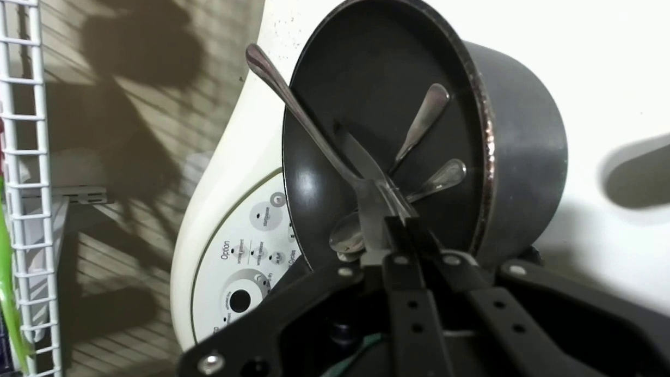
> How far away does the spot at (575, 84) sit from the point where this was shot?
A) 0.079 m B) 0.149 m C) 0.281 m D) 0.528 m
C
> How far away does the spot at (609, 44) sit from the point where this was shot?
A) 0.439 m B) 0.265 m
B
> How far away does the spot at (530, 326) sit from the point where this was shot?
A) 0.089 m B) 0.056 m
A
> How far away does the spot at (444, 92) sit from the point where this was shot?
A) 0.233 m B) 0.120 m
A
